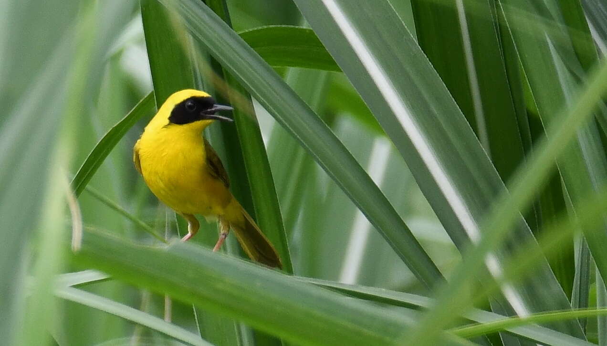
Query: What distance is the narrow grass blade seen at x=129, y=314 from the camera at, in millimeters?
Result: 470 mm.
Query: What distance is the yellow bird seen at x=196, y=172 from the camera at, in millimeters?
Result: 565 mm.
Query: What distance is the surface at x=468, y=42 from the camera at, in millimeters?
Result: 473 mm.
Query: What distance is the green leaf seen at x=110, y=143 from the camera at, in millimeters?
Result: 486 mm.
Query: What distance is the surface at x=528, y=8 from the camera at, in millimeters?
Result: 444 mm.
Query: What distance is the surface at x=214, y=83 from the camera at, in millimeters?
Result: 512 mm.
